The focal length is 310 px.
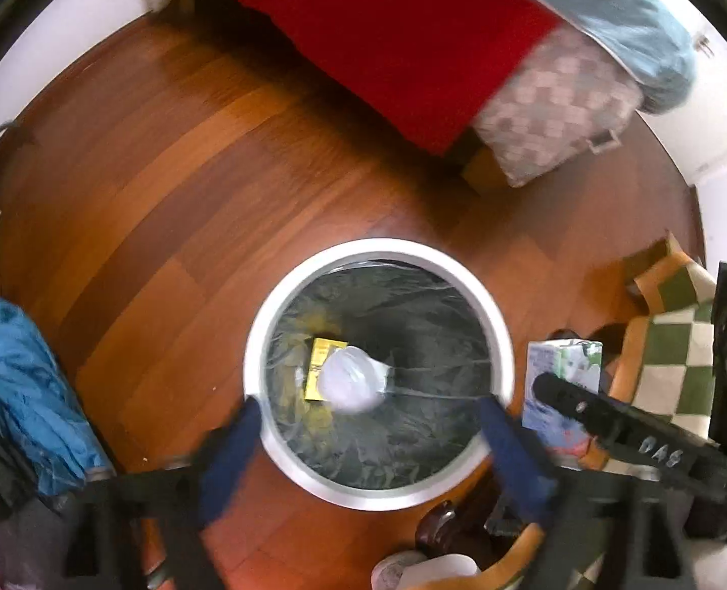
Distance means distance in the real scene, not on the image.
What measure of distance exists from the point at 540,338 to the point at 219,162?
0.802m

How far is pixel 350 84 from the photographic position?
55.0 cm

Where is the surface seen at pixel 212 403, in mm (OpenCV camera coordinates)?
(-260, 182, 463)

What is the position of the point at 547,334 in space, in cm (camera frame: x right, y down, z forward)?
(42.4, 8.5, 62.2)

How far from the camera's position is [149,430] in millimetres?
424

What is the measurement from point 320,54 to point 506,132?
43.5 centimetres

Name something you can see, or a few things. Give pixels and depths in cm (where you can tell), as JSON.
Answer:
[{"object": "white-rimmed trash bin", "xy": [499, 334], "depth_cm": 28.4}, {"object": "checked desk", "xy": [681, 374]}, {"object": "yellow packet", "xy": [317, 359], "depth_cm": 47.4}, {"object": "clear plastic cup", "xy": [353, 382]}, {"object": "milk carton", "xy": [562, 369]}]

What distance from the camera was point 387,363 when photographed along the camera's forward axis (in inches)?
19.31

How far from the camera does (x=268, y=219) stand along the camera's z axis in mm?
562

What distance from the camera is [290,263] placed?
0.551 metres

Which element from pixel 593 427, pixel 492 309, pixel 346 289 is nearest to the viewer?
pixel 593 427

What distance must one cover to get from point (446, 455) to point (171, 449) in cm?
46.6

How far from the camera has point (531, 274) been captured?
25.53 inches

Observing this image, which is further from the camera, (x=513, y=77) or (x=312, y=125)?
(x=312, y=125)

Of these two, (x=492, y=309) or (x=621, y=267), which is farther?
(x=621, y=267)

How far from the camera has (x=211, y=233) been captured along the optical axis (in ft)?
1.753

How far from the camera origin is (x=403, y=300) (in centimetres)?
36.8

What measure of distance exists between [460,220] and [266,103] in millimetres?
541
